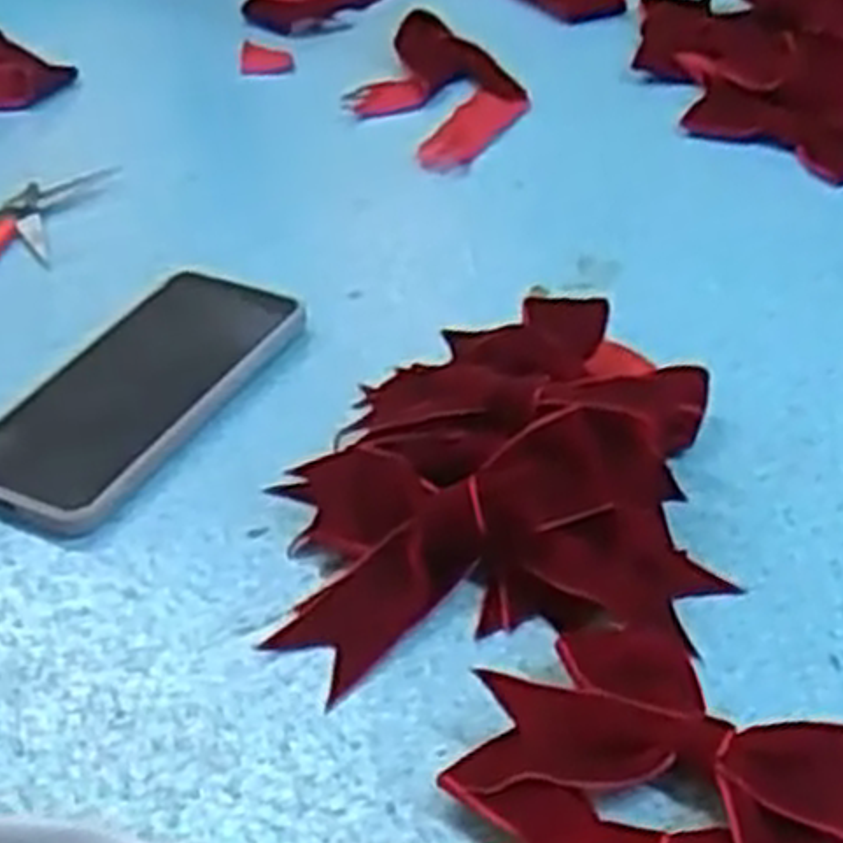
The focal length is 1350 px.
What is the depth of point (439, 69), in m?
0.807
